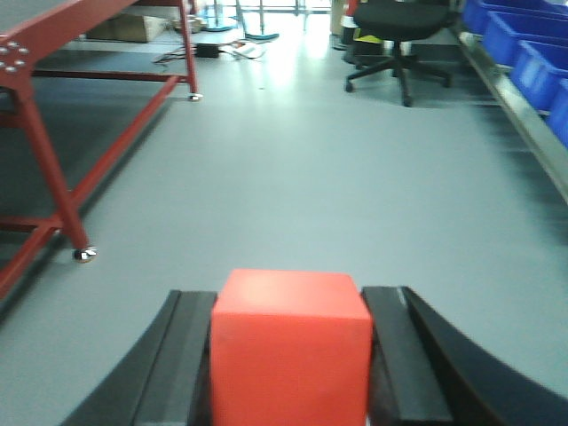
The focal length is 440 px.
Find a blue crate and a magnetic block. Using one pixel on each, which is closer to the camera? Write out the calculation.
Blue crate: at (541, 66), depth ≈ 164.1 cm
Magnetic block: at (293, 332), depth ≈ 9.2 cm
Depths: 9.2 < 164.1
Closer to the camera: magnetic block
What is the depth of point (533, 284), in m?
1.423
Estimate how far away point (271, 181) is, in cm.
191.8
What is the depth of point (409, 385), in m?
0.082
